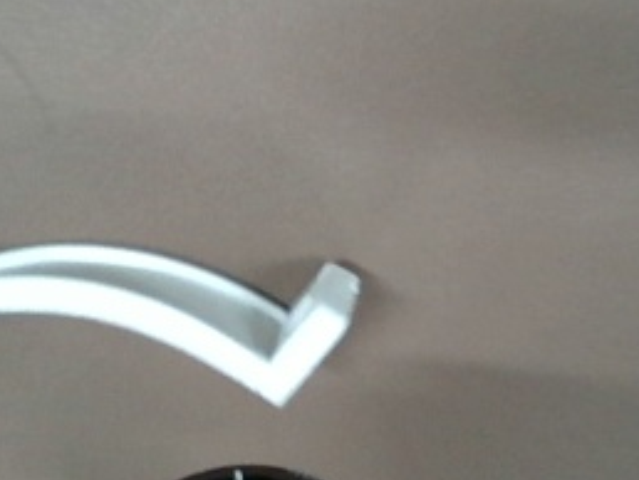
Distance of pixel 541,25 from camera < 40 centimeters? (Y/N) Y.
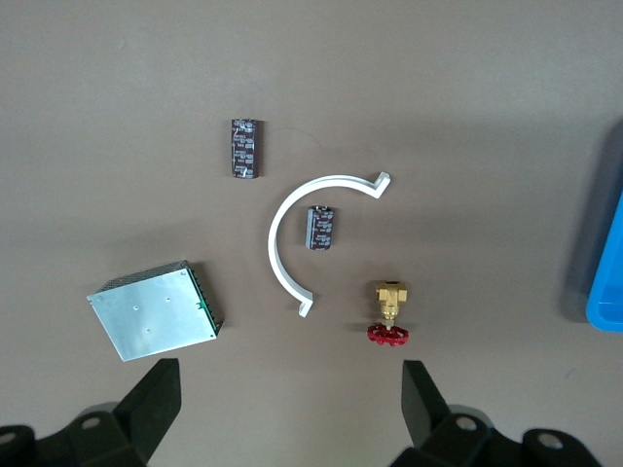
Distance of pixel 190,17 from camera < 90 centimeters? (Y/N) Y.
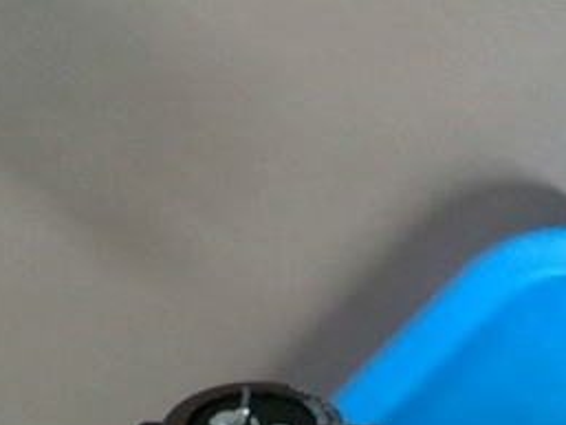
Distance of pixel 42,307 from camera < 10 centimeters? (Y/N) N.
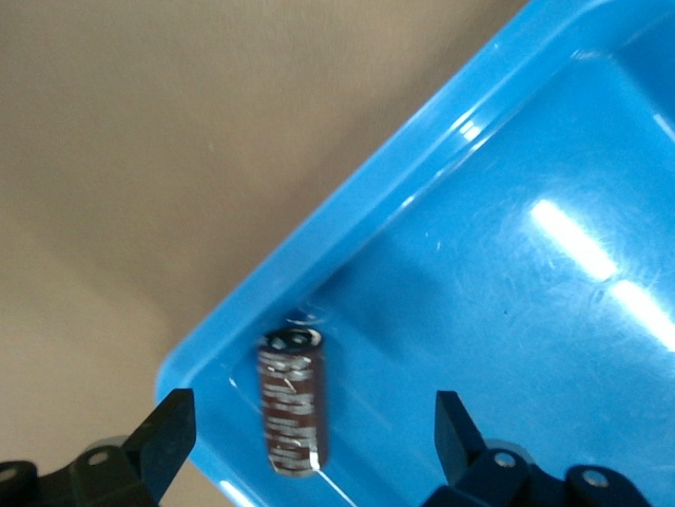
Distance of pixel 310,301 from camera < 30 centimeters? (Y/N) Y.
